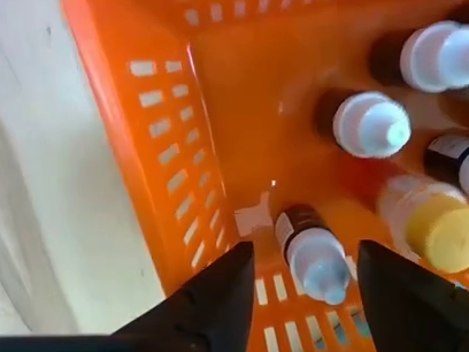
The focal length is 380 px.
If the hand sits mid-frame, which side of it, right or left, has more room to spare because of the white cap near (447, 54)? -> left
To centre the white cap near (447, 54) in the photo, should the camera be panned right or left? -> right
